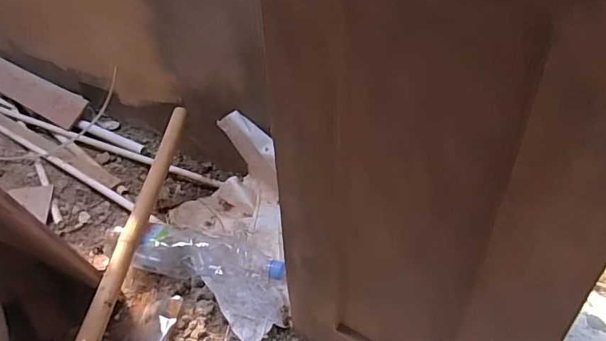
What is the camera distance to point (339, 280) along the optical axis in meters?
0.641

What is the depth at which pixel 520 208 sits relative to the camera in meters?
0.405

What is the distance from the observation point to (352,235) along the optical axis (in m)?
0.582

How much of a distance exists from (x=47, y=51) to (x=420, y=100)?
1.263 meters

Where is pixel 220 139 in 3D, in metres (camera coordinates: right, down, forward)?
(-0.194, -0.073, 1.073)

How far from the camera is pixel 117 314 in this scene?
2.603ft

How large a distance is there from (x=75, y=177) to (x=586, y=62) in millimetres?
1052

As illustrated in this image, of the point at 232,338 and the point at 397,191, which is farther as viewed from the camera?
the point at 232,338

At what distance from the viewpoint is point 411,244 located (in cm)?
53.5

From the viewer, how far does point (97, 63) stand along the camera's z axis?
116.9cm

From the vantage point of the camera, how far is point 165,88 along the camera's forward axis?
1063 mm

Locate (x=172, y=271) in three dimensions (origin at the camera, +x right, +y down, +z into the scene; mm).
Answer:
(-233, 179, 815)

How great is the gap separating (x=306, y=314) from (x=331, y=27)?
1.598ft

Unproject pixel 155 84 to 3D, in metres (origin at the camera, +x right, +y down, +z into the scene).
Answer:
(-0.350, -0.205, 1.079)

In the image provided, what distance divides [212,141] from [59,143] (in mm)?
418

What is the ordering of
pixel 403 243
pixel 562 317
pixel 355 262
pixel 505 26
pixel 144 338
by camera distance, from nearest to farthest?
pixel 505 26 < pixel 562 317 < pixel 403 243 < pixel 355 262 < pixel 144 338

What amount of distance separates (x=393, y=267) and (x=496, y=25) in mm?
338

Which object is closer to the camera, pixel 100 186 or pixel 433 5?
pixel 433 5

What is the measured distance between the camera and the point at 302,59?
46.2 centimetres

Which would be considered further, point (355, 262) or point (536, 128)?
point (355, 262)

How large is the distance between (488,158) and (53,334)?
0.735 m

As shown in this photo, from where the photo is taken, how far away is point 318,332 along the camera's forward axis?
753 mm

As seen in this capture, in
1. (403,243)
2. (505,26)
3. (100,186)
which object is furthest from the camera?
(100,186)
